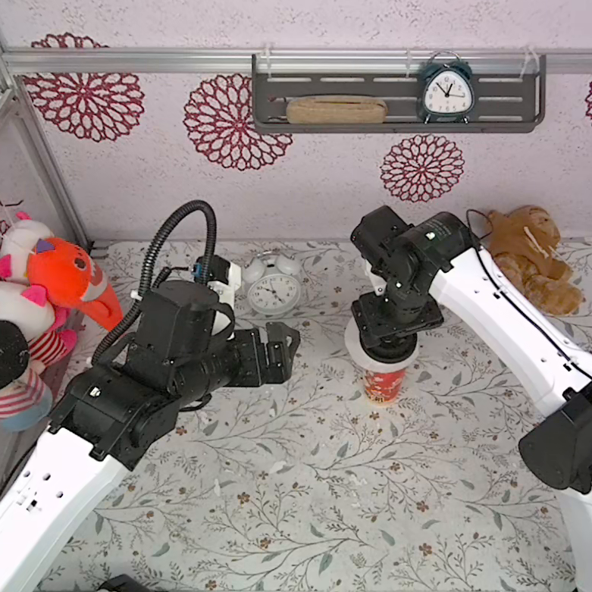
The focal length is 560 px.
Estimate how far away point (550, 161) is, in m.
1.137
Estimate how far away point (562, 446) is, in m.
0.540
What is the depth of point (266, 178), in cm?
116.1
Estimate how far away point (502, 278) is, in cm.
58.8
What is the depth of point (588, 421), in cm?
51.4
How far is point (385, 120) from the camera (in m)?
0.930
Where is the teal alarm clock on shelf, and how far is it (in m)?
(448, 88), 0.914 m
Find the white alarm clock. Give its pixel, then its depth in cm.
(274, 280), 105.1 cm
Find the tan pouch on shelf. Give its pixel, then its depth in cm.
(301, 110), 90.0 cm
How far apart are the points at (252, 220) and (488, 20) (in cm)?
60.7
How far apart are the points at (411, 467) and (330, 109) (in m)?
0.591
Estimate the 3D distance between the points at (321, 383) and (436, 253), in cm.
48.6
